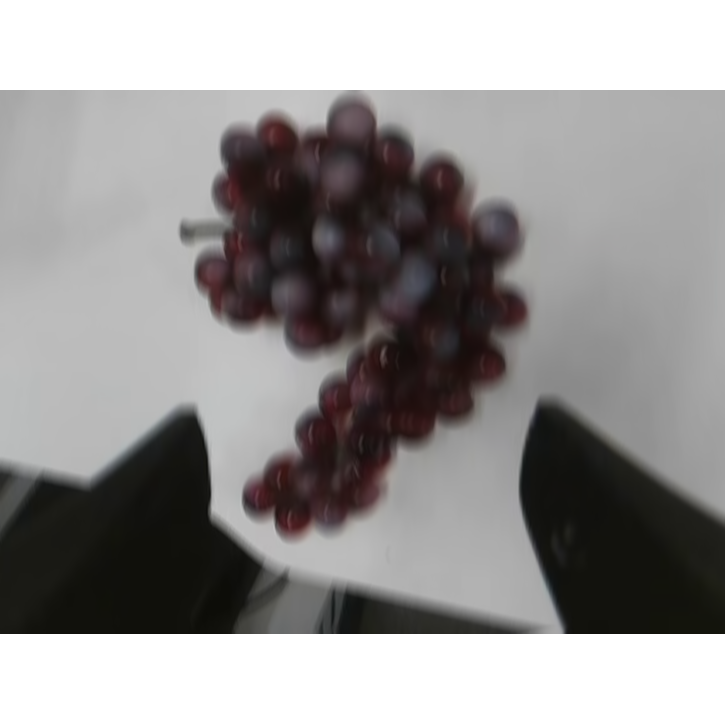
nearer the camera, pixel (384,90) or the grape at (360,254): The grape at (360,254).
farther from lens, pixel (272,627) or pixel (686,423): Pixel (272,627).
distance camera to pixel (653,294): 10.5in.
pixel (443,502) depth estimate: 11.9in.
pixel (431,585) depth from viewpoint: 12.3in.
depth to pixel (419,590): 12.4in.
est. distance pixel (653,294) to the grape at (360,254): 5.5in.
